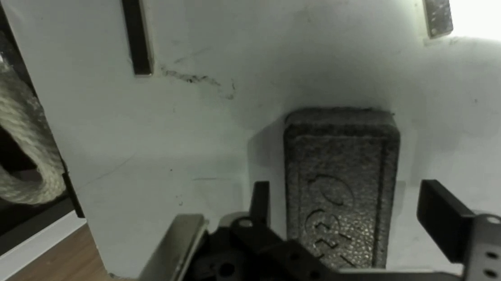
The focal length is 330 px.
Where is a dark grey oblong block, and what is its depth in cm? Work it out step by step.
Location: (340, 158)
Endpoints: (285, 188), (394, 188)
Size in pixels = 394 - 285 = 109 px
True size ≈ 5.0 cm
Distance from the camera = focal length × true size / size in pixels = 330 × 5.0 / 109 = 15.1 cm
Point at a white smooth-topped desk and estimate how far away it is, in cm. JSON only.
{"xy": [474, 126], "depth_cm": 16.0}
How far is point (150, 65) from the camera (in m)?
0.18
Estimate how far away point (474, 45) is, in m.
0.15
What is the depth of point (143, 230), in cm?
21.8
